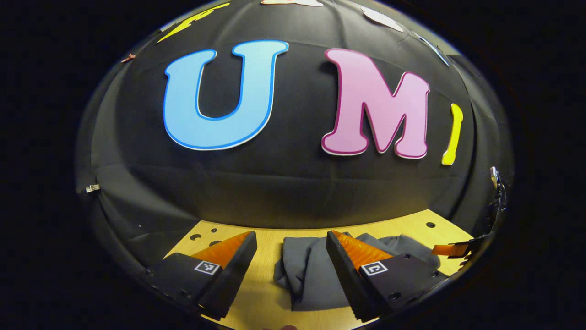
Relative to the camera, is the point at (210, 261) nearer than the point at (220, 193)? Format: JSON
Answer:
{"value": true}
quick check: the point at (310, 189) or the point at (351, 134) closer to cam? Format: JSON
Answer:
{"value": "point at (351, 134)"}
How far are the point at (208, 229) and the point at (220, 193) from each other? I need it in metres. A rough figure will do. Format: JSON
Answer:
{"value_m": 0.21}
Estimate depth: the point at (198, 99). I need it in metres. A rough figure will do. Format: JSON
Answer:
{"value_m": 0.25}
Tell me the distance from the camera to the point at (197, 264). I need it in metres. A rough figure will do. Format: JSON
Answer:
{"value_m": 0.06}
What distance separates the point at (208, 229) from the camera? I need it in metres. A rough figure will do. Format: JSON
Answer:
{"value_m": 0.43}
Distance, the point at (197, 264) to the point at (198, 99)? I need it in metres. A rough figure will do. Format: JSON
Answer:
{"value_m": 0.35}
